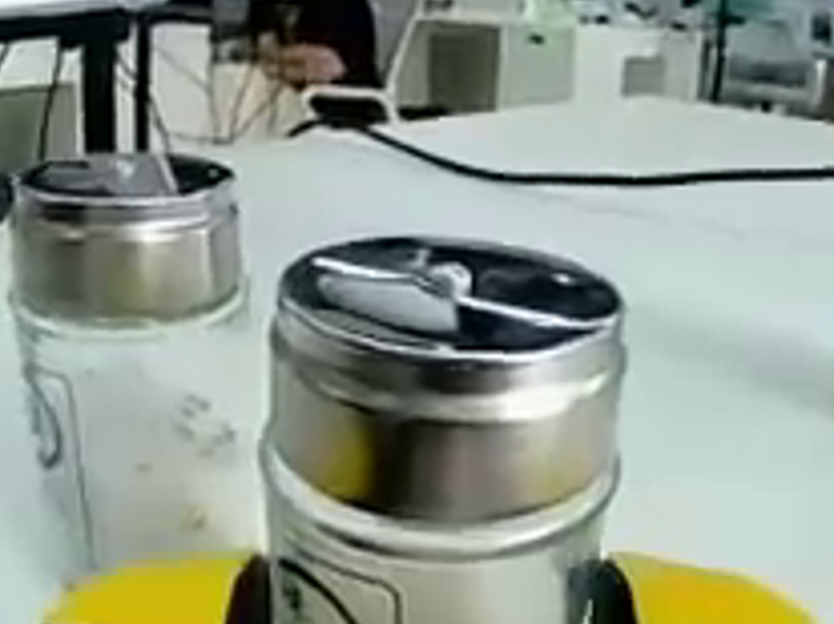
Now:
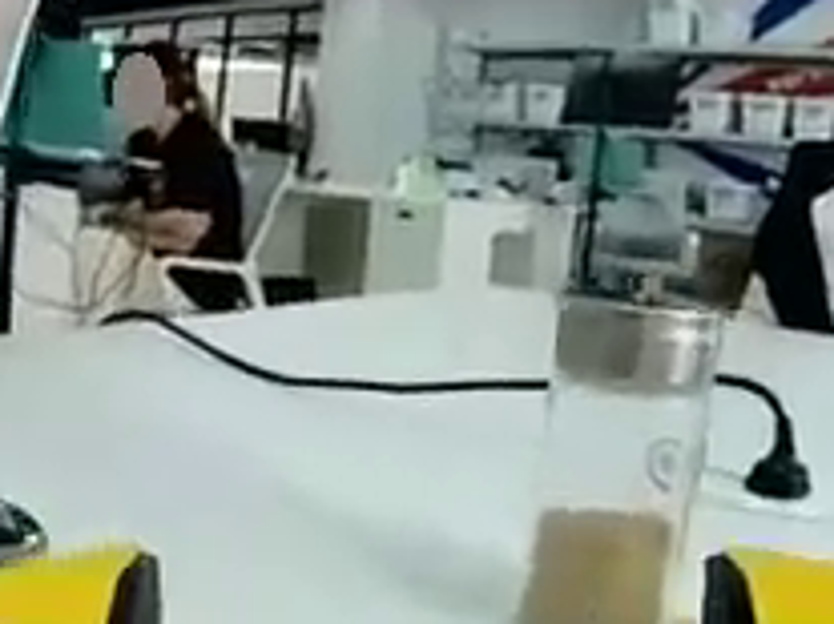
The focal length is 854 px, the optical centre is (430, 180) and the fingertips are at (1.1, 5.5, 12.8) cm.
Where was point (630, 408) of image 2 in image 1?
out of view
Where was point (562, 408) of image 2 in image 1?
out of view
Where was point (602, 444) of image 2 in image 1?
out of view
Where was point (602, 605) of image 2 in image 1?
out of view
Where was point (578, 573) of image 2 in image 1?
out of view
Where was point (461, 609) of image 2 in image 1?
[776, 389]
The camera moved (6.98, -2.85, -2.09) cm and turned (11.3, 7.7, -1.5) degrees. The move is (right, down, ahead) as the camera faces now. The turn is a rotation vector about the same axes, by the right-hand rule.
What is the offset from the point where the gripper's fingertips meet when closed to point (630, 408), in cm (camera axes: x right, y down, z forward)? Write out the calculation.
Same point in image 1: out of view, so can't triangulate
Estimated depth ≈ 24.3 cm
Right of the camera ≈ 6.0 cm
Down from the camera ≈ 6.8 cm
From the fingertips = (right, down, depth) - fingertips = (6.0, 6.8, 24.3) - (1.1, 5.5, 12.8) = (4.9, 1.3, 11.5) cm
Between the fingers? no
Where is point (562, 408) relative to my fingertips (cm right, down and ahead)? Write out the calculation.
Same point in image 1: out of view, so can't triangulate
Estimated depth ≈ 25.8 cm
Right of the camera ≈ 4.1 cm
Down from the camera ≈ 7.1 cm
From the fingertips = (right, down, depth) - fingertips = (4.1, 7.1, 25.8) - (1.1, 5.5, 12.8) = (3.0, 1.6, 13.0) cm
Between the fingers? no
